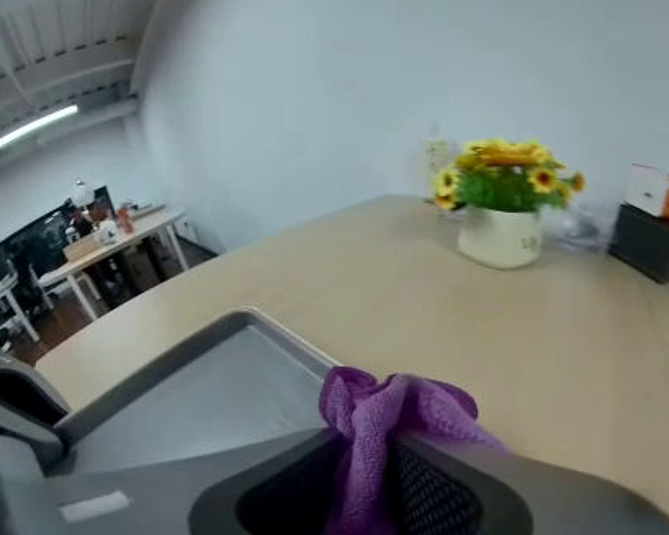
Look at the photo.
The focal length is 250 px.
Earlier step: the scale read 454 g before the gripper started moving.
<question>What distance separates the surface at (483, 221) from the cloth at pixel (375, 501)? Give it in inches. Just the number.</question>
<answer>13</answer>
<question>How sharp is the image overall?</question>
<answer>The image is somewhat soft and blurry, especially in the background.</answer>
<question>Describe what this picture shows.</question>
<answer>A gripper holds a purple cloth near a grey tray on a light wooden table, with a white pot of yellow flowers by the wall and another work table in the background.</answer>
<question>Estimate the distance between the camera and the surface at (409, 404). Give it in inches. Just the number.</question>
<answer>4</answer>
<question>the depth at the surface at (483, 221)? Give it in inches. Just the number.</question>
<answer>12</answer>
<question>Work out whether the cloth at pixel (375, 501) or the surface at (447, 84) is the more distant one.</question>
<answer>surface at (447, 84)</answer>
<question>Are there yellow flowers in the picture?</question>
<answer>Yes, there are.</answer>
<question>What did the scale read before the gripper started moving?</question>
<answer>454 g</answer>
